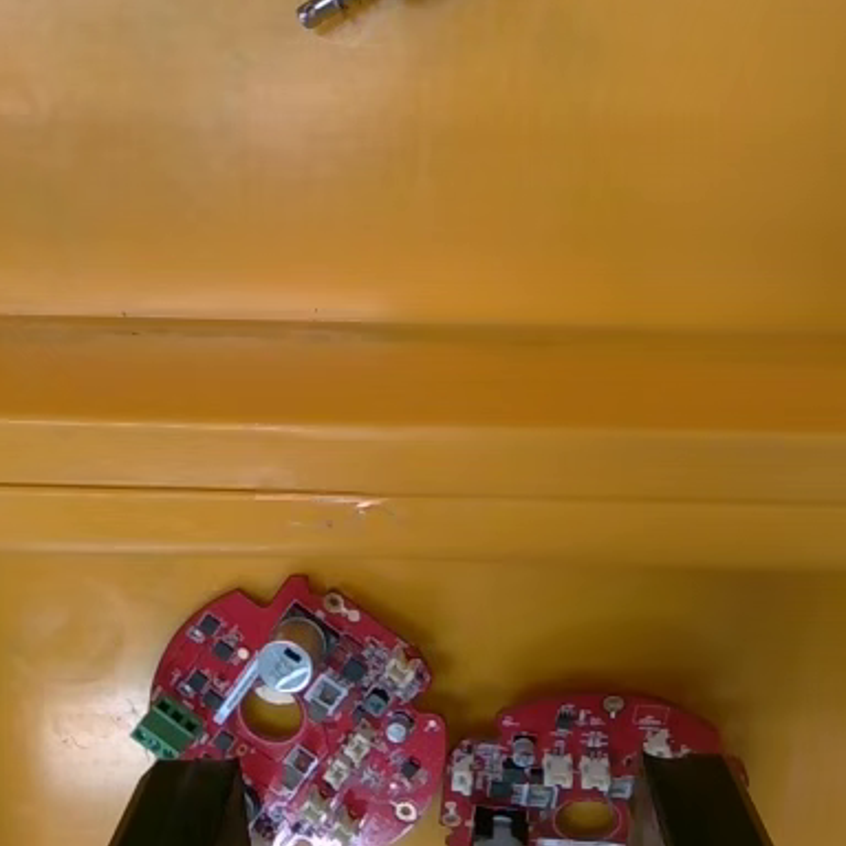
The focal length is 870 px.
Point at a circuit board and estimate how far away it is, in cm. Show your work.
Position in the image: (340, 741)
Endpoints: (193, 614), (410, 824)
Span in pixels = sqrt((410 - 193)**2 + (824 - 614)**2) = 302 px
Real span ~ 9.1 cm
Depth = focal length * real span / span in pixels = 870 * 9.1 / 302 = 26.2 cm
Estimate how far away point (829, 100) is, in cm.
21.3
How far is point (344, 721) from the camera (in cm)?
25.4
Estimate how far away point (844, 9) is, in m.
0.207
